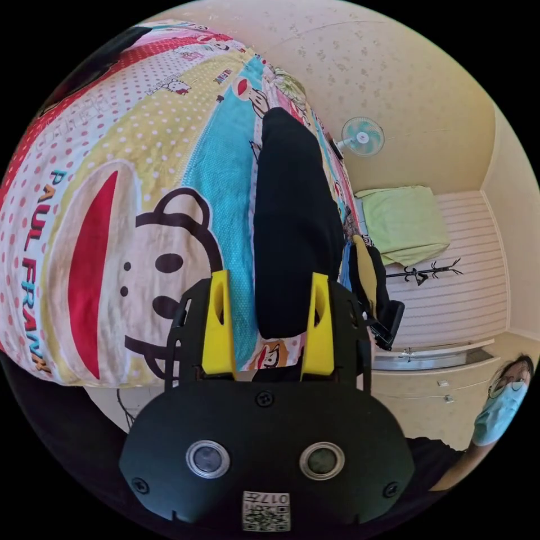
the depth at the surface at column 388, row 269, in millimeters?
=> 2052 millimeters.
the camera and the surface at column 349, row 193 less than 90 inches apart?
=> Yes.
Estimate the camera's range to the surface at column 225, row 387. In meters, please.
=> 0.048 meters.
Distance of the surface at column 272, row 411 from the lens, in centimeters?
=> 4.2 centimeters.
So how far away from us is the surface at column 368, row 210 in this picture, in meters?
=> 1.964 meters.
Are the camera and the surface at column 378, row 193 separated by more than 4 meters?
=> No.
